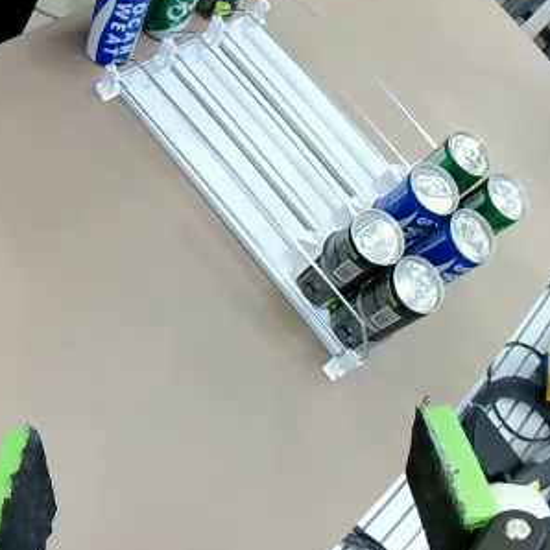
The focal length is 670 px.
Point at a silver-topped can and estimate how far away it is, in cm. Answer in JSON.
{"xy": [370, 242], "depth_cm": 54.2}
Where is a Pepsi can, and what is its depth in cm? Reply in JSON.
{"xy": [423, 200], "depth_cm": 55.5}
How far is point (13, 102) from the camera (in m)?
0.643
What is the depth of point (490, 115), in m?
0.846
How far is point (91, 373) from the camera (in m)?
0.562
